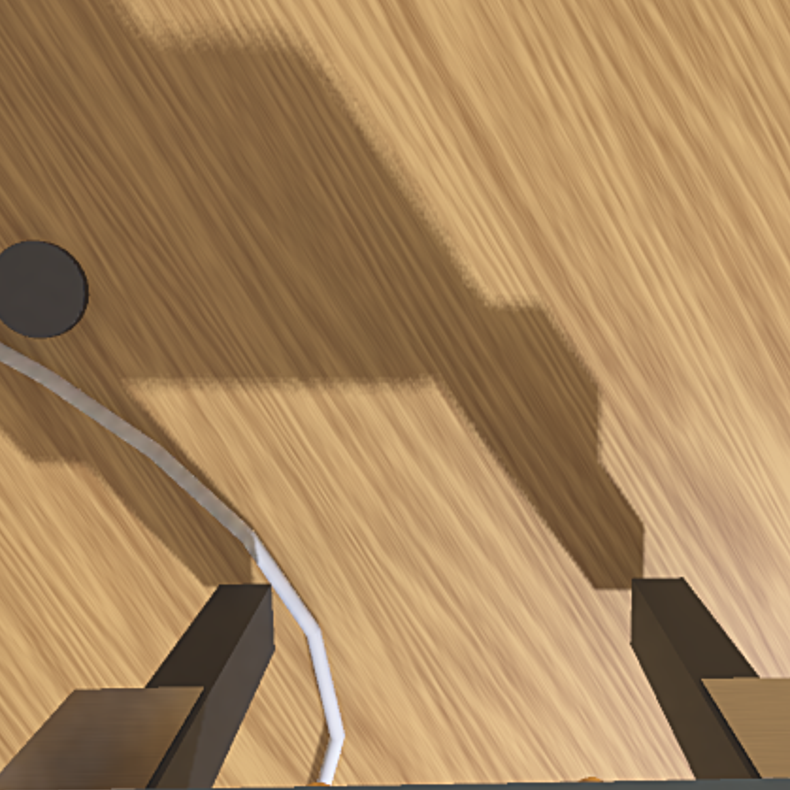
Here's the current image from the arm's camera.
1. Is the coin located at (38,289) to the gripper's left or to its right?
left
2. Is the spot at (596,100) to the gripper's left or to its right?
right
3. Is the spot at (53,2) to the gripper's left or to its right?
left
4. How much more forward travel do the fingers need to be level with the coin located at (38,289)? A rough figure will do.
1 cm
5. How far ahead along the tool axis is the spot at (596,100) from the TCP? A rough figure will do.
1 cm
